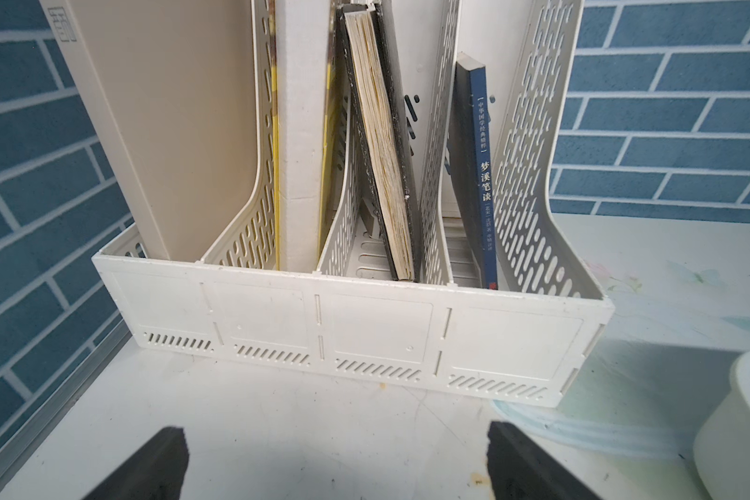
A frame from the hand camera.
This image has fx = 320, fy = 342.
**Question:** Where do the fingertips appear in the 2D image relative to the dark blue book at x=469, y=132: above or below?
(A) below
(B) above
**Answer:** A

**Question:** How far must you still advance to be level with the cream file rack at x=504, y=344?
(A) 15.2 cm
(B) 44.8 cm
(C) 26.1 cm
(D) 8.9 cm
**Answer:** D

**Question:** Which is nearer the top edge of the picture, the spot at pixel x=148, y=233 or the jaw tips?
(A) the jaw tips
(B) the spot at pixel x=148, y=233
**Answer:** B

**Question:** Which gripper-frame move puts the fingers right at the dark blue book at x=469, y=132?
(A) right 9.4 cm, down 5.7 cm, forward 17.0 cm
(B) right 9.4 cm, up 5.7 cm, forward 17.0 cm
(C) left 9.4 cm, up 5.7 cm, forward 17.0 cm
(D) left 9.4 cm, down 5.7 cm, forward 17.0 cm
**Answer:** B

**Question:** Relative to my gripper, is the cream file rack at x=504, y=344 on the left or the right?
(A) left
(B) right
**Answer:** B

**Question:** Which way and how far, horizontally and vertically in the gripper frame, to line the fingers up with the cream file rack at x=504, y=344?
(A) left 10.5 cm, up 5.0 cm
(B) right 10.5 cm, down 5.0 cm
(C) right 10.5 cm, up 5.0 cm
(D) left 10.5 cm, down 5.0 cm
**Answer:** B

